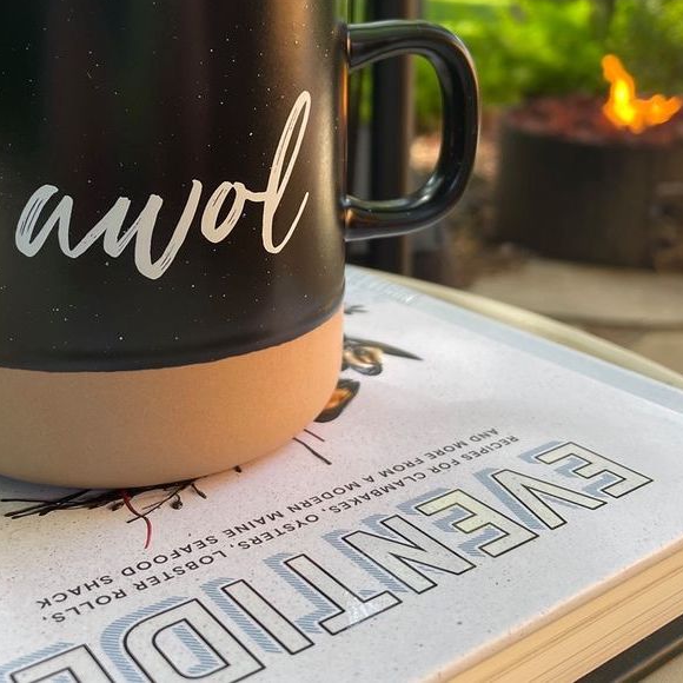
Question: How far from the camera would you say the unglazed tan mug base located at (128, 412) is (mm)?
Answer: Approximately 258 mm.

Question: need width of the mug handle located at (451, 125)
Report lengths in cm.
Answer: It's about 3.1 cm across.

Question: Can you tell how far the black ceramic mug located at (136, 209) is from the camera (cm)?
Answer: It's 24.8 cm away.

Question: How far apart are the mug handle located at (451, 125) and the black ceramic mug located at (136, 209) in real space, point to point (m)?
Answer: I get 0.089 m.

